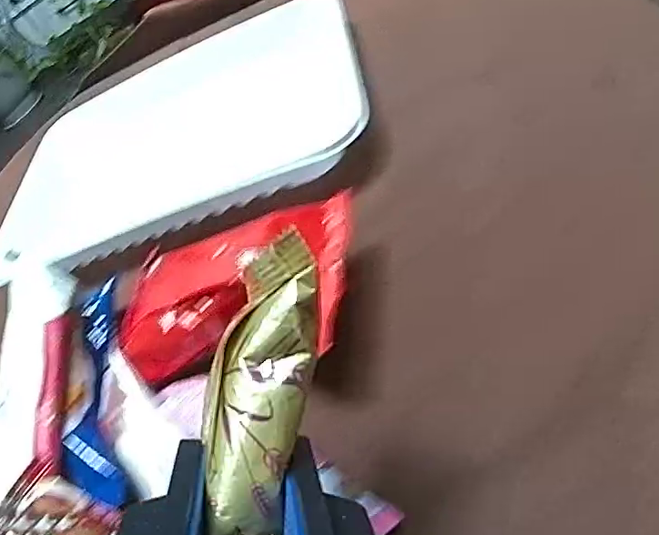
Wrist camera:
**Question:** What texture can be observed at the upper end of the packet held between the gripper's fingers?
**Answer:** The upper end of the packet has a crimped, ridged seal.

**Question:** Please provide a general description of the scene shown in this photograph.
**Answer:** A gripper with dark fingers is positioned over several shiny, colourful packets on a plain brown surface. A white tray lies beside the packets, towards the upper left. Some green foliage is visible in the top left corner.

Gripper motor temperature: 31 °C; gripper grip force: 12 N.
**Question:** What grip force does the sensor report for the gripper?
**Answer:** The reported grip force is 12 N.

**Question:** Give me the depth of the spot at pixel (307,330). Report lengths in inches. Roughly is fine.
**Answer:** approximately 4 in

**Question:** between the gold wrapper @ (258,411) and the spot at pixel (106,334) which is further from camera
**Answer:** the spot at pixel (106,334)

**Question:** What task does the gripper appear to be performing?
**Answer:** The gripper appears to be picking up a wrapped packet from a group of packets.

